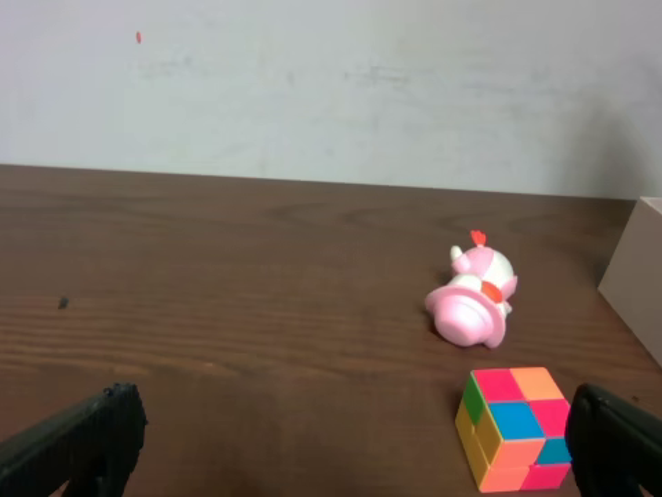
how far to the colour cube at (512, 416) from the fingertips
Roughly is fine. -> Around 7 inches.
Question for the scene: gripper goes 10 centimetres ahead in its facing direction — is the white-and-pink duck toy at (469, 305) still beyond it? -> Yes.
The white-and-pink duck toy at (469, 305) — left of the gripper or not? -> No.
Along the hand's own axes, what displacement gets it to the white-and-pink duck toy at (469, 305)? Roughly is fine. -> 4 inches to the right, 5 inches down, 8 inches forward.
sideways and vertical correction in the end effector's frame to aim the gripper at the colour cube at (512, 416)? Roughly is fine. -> 4 inches to the right, 5 inches down.
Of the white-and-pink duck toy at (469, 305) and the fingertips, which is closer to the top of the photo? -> The white-and-pink duck toy at (469, 305).
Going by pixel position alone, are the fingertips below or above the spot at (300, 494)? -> Above.
